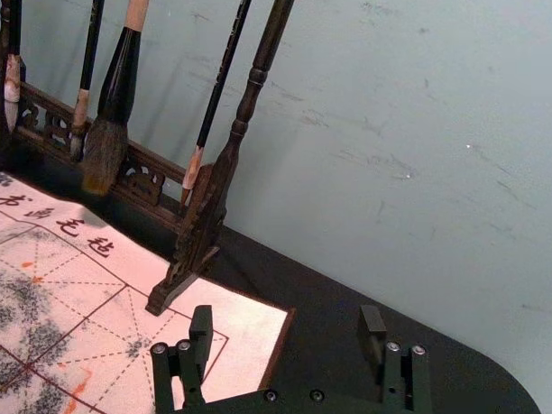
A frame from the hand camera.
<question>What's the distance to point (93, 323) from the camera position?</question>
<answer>Maybe 10.3 inches.</answer>
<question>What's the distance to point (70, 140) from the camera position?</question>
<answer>Maybe 13.1 inches.</answer>
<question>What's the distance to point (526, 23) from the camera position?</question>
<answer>Maybe 12.1 inches.</answer>
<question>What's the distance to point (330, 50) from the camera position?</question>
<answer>Maybe 14.0 inches.</answer>
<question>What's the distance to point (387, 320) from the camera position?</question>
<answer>Maybe 15.8 inches.</answer>
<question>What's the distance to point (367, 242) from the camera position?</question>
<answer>Maybe 16.2 inches.</answer>
